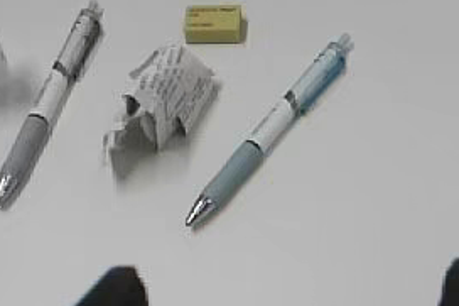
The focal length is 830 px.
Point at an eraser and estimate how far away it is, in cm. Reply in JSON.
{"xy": [220, 22], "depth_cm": 46.9}
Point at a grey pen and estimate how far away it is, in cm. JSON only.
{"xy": [70, 65], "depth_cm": 45.9}
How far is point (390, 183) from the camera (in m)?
0.41
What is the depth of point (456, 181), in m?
0.40
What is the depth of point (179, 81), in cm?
41.6
